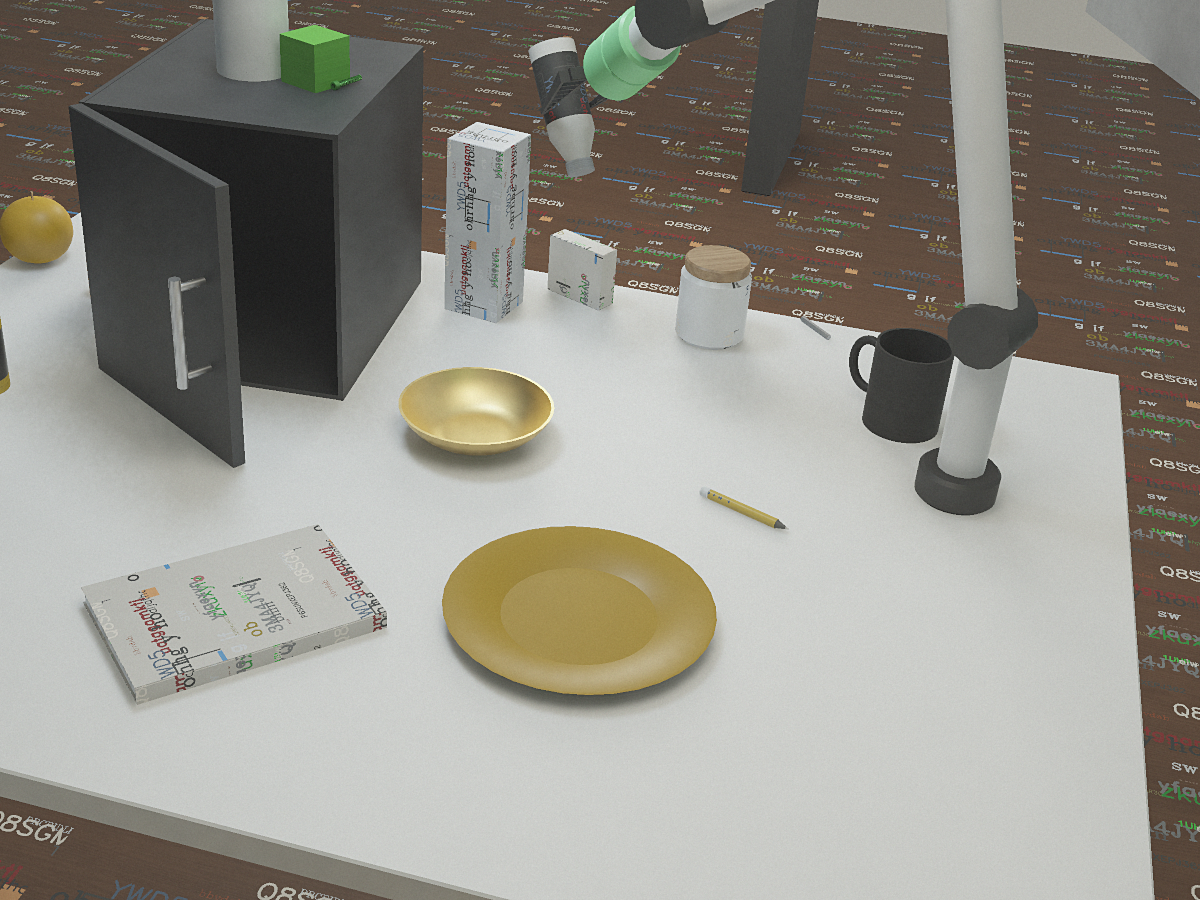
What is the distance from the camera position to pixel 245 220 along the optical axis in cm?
185.8

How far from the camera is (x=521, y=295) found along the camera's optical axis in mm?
1822

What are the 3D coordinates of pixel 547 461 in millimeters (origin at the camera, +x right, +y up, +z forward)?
(-53, -12, 1525)

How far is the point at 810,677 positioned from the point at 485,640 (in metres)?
0.274

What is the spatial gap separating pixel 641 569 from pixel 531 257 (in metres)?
2.429

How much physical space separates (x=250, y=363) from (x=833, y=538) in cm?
66.1

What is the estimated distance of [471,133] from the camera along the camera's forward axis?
1709 mm

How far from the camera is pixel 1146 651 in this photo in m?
2.531

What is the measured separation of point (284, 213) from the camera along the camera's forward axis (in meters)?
1.844

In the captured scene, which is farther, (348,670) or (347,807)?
(348,670)

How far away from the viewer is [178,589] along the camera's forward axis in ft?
4.191

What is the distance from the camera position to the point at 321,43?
60.14 inches

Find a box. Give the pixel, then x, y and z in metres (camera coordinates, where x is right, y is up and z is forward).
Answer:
[582,269], at (-0.021, 0.217, 1.817)

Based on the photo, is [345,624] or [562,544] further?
[562,544]

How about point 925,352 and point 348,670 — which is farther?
point 925,352

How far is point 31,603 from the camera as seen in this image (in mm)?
1274

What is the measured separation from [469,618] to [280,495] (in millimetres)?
270

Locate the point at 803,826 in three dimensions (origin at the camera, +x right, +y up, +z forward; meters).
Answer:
(0.150, -0.278, 1.116)
